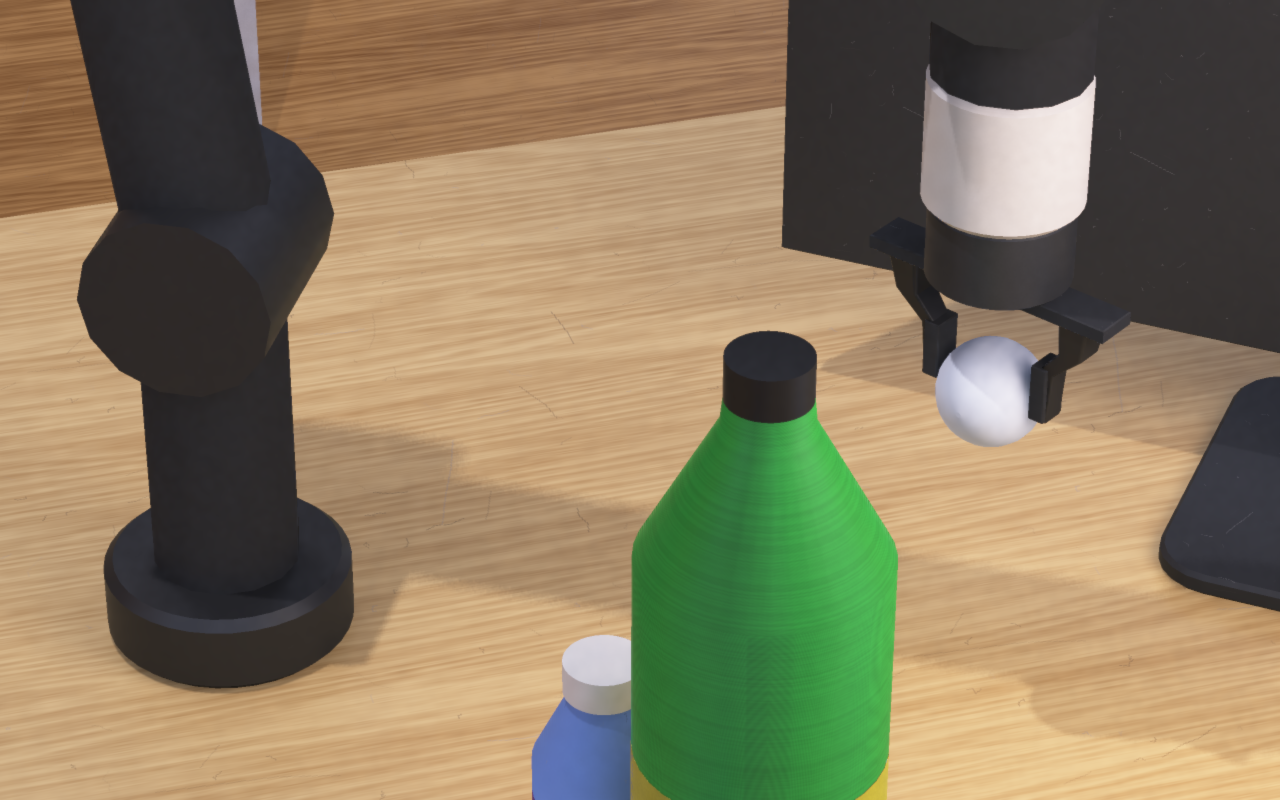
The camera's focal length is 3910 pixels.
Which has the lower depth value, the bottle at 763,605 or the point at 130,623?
the bottle at 763,605
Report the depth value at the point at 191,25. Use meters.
1.47 meters
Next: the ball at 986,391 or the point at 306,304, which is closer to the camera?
the ball at 986,391
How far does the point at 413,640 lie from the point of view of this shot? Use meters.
1.64 meters
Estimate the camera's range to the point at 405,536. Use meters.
1.70 meters
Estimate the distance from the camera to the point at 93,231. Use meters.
1.91 meters
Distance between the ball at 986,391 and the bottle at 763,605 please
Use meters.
0.26 meters
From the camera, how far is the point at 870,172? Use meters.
1.72 meters
